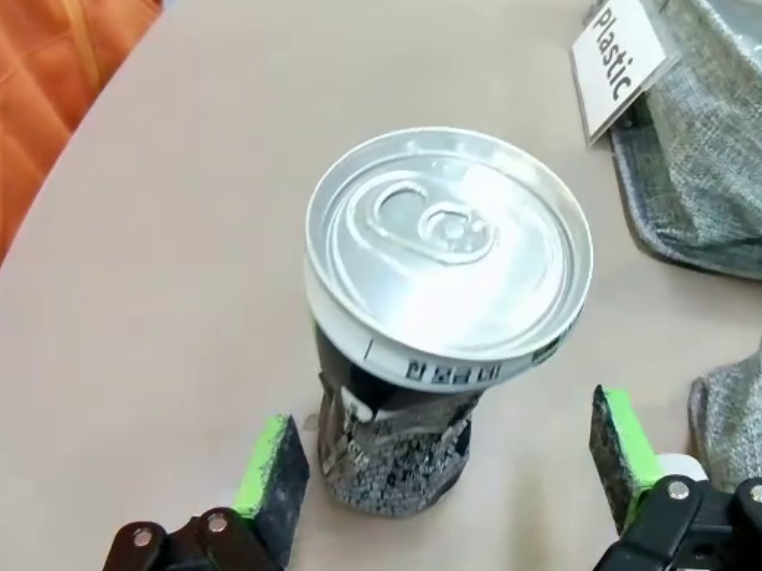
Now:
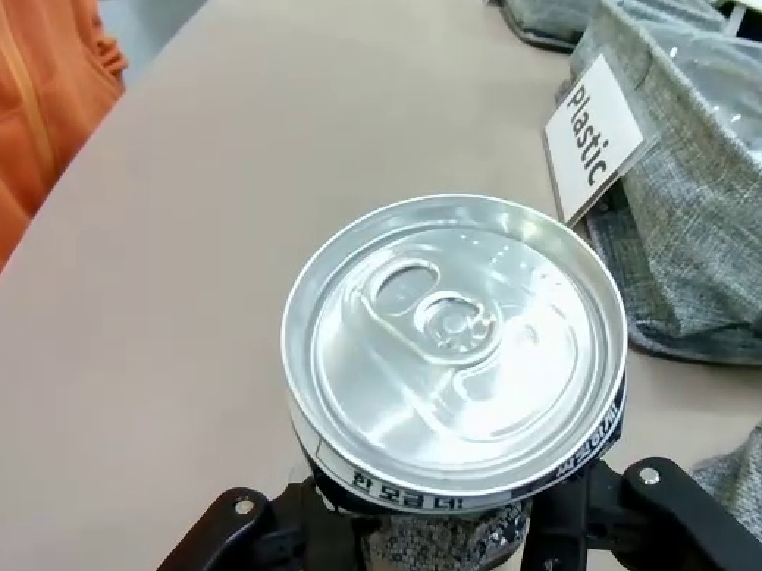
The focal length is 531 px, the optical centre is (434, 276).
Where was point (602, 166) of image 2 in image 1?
[627, 82]
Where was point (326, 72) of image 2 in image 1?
out of view
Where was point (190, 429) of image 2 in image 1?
[228, 321]
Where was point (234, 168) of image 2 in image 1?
[269, 83]
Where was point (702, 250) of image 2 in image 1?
[719, 161]
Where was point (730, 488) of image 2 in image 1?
[743, 390]
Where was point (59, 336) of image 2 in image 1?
[101, 243]
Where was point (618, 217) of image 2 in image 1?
[642, 133]
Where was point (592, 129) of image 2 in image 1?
[617, 48]
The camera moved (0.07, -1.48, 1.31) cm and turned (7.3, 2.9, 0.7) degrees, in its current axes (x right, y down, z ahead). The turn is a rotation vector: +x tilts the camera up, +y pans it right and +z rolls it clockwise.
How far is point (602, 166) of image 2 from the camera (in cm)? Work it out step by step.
In image 1: (627, 82)
Lens distortion: too large to triangulate
Depth by eye ≈ 29.6 cm
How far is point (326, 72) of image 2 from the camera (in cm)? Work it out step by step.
In image 1: out of view, so can't triangulate
Depth by eye ≈ 40.0 cm
